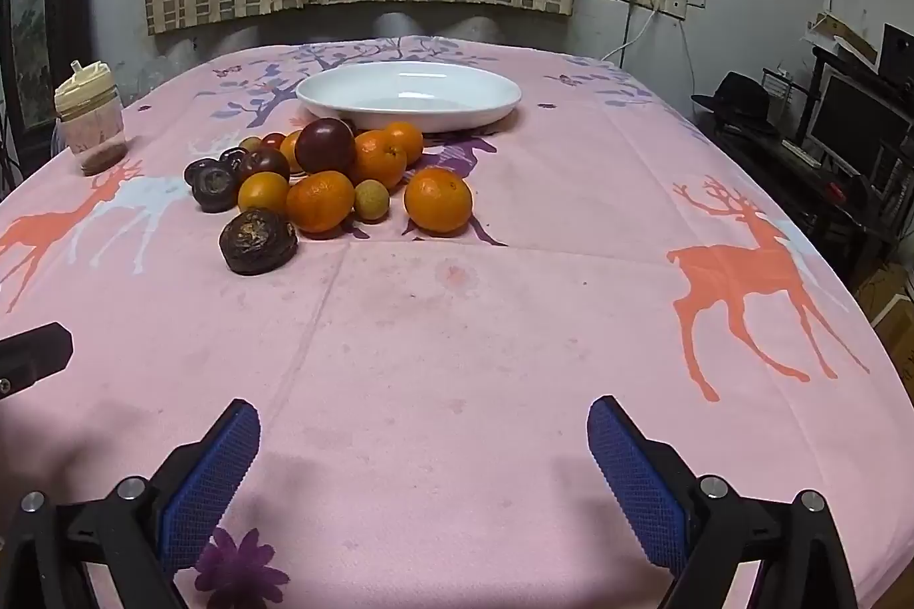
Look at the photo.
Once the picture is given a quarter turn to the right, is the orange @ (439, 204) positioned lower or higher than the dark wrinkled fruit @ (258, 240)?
Lower
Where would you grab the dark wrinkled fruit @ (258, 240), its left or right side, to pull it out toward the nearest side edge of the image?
Left
